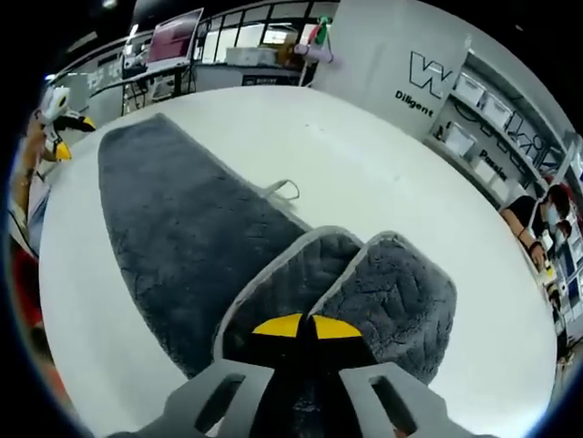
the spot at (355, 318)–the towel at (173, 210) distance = 18.1 cm
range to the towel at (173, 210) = 15.4 cm
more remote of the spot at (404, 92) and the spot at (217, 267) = The spot at (404, 92)
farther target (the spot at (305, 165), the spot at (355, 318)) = The spot at (305, 165)
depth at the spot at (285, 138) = 33.1 cm
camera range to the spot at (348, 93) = 203.5 cm
